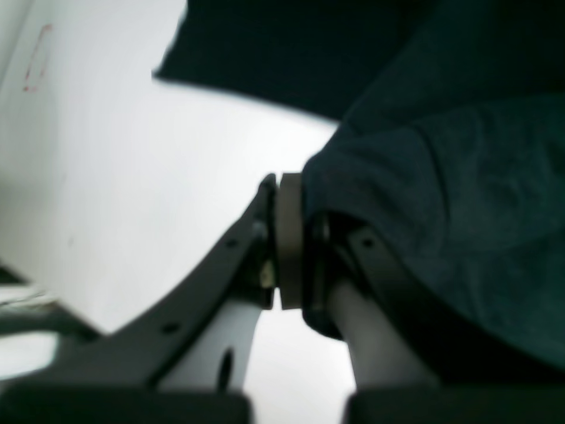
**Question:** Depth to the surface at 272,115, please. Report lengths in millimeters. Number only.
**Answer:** 380

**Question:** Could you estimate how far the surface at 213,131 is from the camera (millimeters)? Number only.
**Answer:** 425

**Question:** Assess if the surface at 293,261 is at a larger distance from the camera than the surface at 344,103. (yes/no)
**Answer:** No.

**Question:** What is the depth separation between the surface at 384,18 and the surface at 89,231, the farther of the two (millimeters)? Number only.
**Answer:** 194

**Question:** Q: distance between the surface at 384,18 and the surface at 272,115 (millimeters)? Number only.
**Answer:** 155

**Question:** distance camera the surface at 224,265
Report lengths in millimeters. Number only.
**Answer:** 76

